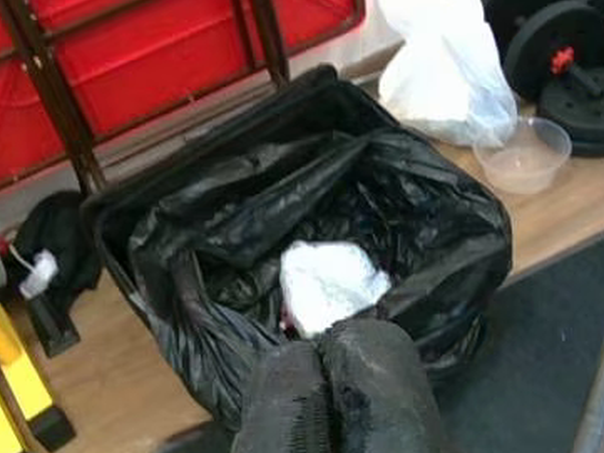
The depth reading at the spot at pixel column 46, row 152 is 110.4 cm.
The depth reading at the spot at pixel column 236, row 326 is 77.8 cm.
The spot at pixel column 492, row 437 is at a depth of 86.3 cm.
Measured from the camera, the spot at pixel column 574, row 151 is 119.6 cm away.
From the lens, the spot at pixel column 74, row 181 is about 119.8 cm away.
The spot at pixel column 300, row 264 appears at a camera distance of 94.1 cm.
